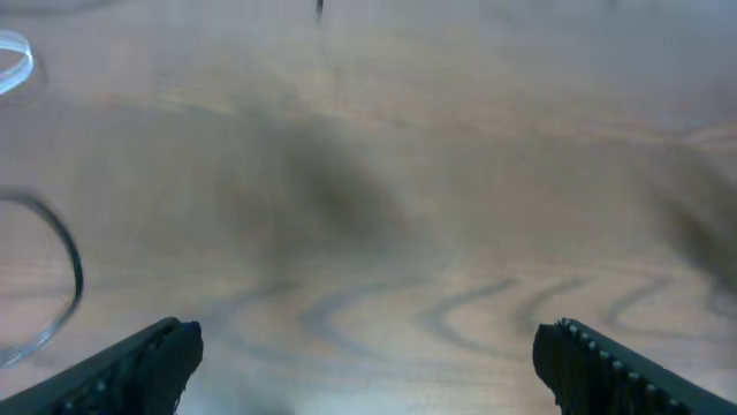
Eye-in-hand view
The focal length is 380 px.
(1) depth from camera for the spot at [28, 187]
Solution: It's about 0.335 m away.
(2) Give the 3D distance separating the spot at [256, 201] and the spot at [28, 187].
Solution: Approximately 0.200 m.
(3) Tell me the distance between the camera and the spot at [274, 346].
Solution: I'd say 0.323 m.
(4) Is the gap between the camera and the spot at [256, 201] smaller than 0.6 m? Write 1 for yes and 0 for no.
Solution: 1
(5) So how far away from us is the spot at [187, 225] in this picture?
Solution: 0.348 m or so.
